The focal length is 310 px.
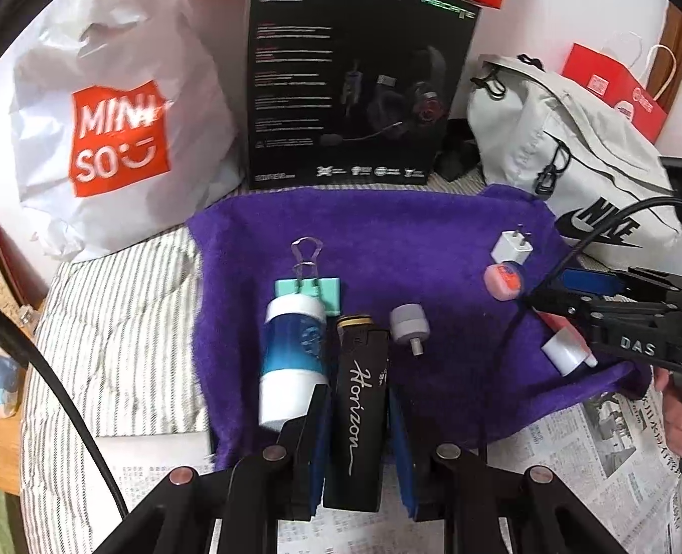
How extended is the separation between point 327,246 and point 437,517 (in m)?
0.221

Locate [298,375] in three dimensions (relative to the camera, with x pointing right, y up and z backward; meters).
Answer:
(-0.022, -0.049, -0.147)

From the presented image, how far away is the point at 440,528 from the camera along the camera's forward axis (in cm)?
12.7

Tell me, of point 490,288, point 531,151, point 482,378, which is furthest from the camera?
point 531,151

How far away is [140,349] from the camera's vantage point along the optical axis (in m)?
0.186

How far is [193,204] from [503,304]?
293 millimetres

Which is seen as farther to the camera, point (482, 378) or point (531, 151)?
point (531, 151)

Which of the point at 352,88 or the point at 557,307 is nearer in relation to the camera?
the point at 557,307

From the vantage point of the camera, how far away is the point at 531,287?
0.837 ft

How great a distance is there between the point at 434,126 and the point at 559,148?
140mm

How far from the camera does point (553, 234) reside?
0.898ft

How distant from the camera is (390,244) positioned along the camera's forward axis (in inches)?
10.54

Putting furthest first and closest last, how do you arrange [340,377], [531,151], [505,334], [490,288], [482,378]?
[531,151] → [490,288] → [505,334] → [482,378] → [340,377]

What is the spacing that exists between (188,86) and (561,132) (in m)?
0.348

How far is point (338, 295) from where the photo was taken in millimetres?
212

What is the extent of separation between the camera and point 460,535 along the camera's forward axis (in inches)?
1.59

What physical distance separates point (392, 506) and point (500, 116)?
1.285 ft

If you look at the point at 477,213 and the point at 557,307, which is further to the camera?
the point at 477,213

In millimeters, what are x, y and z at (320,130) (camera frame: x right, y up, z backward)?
(-21, 145, -279)

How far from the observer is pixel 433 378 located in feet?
0.619

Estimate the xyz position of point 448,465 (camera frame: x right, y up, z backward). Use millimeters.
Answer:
(27, -46, -63)

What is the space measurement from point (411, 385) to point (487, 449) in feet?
0.225

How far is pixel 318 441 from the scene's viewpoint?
79 mm
